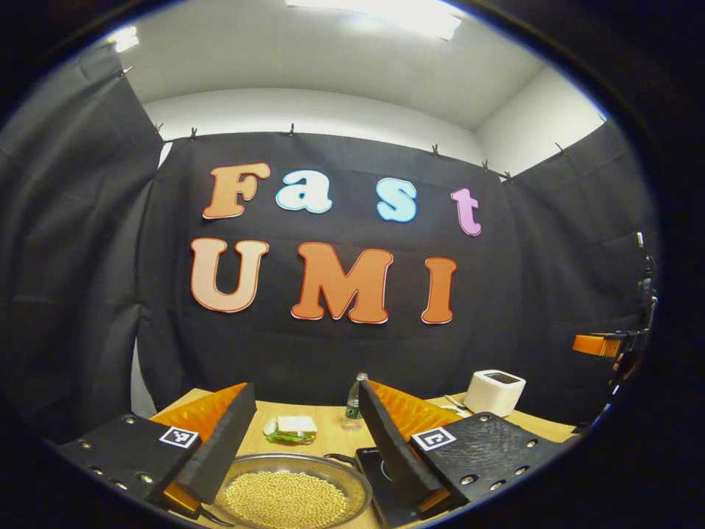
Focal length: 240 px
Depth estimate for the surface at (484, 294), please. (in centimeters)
94.2 cm
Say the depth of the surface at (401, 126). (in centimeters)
126.9 cm
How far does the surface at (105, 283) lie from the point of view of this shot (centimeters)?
49.1 cm
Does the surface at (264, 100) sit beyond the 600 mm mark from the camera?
yes
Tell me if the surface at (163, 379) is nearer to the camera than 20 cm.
no
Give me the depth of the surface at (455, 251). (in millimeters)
951 mm
